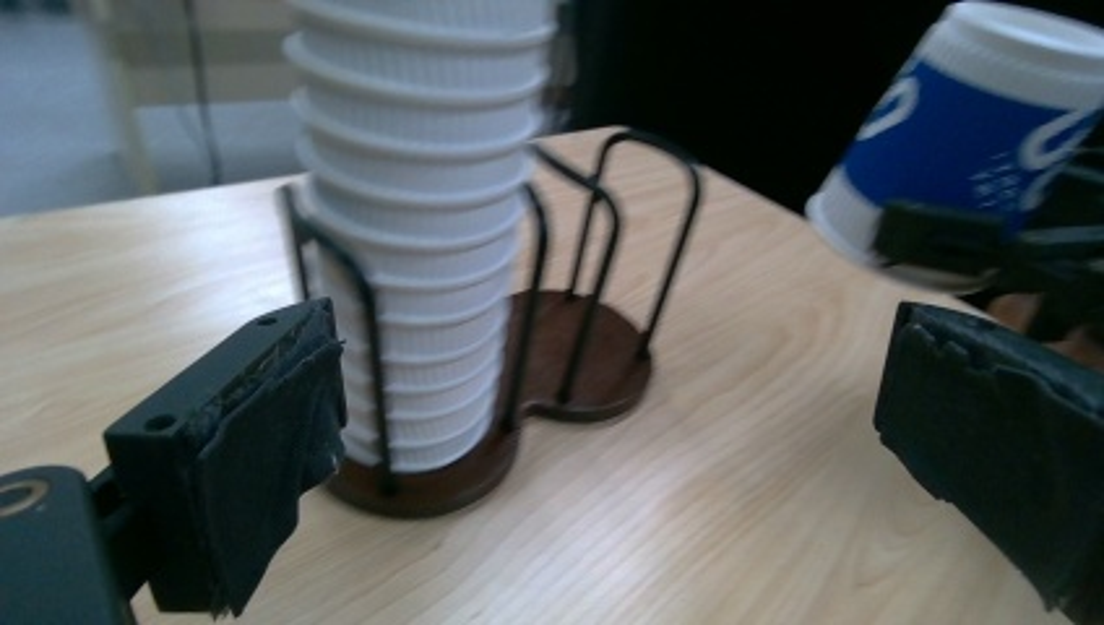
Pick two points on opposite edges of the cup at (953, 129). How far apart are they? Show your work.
Physical size ~ 6.8 cm
Edges: (891, 86), (1045, 194)
Size in pixels = sqrt((1045 - 891)**2 + (194 - 86)**2) = 188 px
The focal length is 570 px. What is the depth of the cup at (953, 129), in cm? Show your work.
Distance from the camera = focal length * physical size / size in pixels = 570 * 6.8 / 188 = 20.6 cm
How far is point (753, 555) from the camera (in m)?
0.26
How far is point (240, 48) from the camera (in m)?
1.33
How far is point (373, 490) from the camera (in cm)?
24.0
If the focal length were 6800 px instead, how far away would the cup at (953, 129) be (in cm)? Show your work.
Distance from the camera = focal length * physical size / size in pixels = 6800 * 6.8 / 188 = 246.0 cm
